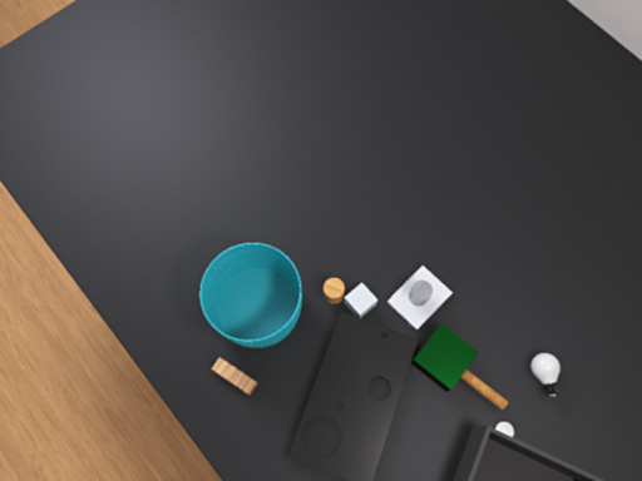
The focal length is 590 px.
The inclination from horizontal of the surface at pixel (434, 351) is 0°.
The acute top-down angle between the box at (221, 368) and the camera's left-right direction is 33°.
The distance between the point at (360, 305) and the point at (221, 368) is 21 centimeters.
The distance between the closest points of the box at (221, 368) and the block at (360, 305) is 17 centimeters.
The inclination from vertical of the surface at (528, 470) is 90°.
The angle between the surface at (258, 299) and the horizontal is 0°.
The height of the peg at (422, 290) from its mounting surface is 4 centimeters.
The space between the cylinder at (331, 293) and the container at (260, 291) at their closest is 3 centimeters.
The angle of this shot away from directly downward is 19°.
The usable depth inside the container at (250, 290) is 9 centimeters.
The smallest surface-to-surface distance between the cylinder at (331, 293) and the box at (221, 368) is 15 centimeters.
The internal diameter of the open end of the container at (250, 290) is 13 centimeters.
